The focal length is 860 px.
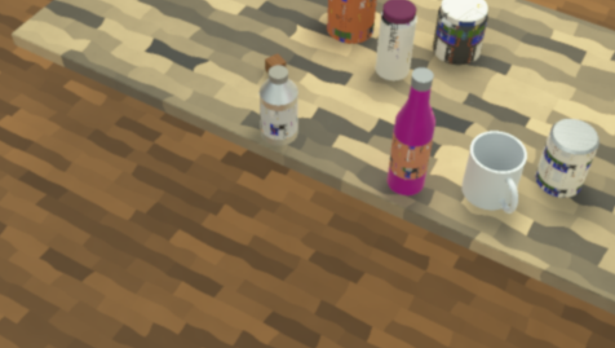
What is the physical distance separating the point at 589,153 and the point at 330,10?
0.537m

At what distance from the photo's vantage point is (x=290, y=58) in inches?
61.10

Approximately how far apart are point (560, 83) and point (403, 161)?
40.6 cm

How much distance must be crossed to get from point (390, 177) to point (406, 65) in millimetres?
249

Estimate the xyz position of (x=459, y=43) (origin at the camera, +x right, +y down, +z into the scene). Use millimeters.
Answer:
(266, -229, 1502)

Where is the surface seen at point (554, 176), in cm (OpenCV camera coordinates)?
(38.1, 0.4, 132.0)

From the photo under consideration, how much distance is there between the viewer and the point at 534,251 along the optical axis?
1287 millimetres

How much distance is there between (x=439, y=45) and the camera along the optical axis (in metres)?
1.531

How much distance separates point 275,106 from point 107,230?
976mm

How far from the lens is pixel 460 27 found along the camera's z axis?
1.480m

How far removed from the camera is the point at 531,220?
52.13 inches

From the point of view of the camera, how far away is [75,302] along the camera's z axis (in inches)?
80.26

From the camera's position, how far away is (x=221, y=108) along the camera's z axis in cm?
146.9

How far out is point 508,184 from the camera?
1272 mm

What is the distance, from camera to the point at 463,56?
5.001 ft

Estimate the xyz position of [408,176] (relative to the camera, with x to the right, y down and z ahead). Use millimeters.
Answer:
(156, 4, 1316)
